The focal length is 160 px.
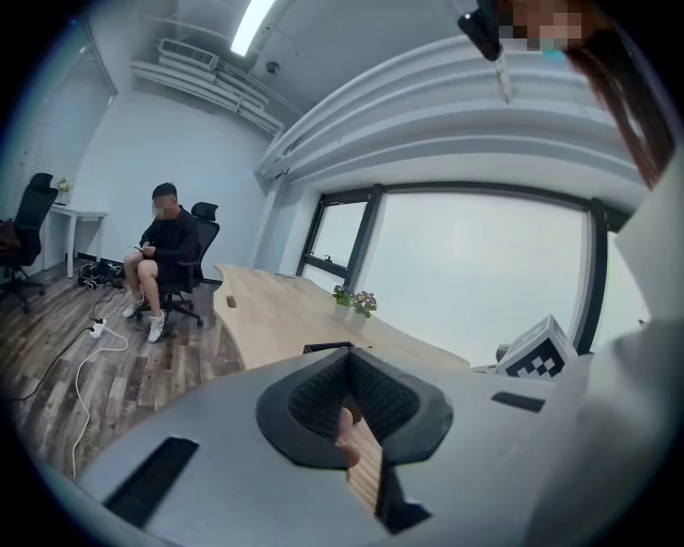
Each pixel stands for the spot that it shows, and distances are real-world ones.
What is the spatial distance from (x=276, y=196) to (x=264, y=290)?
1967 mm

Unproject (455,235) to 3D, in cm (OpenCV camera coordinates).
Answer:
(76.1, -24.7, 97.0)

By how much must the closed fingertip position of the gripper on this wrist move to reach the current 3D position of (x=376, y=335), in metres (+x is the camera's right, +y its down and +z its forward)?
(0.119, 0.207, 0.506)

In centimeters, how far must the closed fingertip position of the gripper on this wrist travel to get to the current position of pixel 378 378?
3.7

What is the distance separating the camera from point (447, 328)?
923 mm

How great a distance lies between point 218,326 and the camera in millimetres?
982

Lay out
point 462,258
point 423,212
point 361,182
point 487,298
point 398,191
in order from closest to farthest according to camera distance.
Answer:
point 487,298
point 462,258
point 423,212
point 398,191
point 361,182

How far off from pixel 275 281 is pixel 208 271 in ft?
6.40

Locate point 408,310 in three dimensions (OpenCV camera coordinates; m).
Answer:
(0.470, 0.289, 1.128)

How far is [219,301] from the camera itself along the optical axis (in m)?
0.47

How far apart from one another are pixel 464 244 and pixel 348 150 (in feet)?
4.18

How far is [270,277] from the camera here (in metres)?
1.06

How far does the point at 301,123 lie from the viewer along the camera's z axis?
1.02 metres

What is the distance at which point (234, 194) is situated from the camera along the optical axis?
6.724 feet

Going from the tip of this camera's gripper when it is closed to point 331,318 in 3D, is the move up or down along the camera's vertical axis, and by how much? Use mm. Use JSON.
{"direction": "down", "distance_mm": 149}

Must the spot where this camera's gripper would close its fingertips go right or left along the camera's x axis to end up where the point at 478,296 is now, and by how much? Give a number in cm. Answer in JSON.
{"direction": "right", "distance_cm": 81.5}

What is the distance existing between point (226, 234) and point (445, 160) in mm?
2780

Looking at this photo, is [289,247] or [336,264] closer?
[336,264]

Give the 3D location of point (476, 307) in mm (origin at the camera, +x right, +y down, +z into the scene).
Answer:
(810, 222, 825)

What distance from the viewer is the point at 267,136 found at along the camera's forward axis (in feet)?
6.73

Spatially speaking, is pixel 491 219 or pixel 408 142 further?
pixel 408 142

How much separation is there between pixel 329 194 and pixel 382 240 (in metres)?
1.01

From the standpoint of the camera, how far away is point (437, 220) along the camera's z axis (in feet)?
3.51

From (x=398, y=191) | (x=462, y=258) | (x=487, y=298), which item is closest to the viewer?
(x=487, y=298)

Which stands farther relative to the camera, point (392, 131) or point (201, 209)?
point (201, 209)

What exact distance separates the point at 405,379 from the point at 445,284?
1.12 m

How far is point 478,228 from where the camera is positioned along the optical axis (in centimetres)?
87.0
